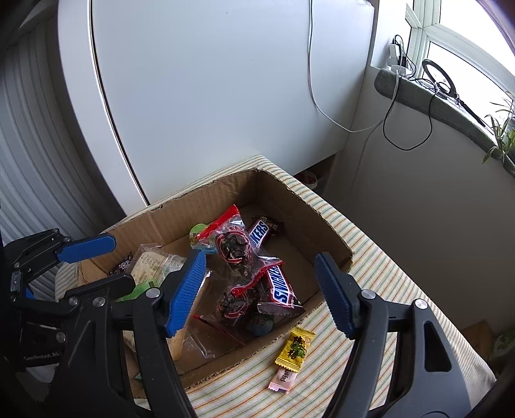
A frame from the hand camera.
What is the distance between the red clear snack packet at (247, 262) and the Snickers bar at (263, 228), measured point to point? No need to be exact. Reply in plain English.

The segment joining the red clear snack packet at (247, 262) and the Snickers bar at (263, 228) has a length of 6 cm.

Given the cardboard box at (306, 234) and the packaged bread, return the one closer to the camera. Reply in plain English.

Of the cardboard box at (306, 234) and the packaged bread, the shallower in depth is the packaged bread.

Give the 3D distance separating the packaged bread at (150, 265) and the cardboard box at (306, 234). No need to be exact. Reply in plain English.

In the real scene, the packaged bread at (150, 265) and the cardboard box at (306, 234) are separated by 17 cm, point to point.

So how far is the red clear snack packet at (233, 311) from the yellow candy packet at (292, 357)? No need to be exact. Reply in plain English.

The straight-line distance between the red clear snack packet at (233, 311) and the yellow candy packet at (292, 357) is 8 cm.

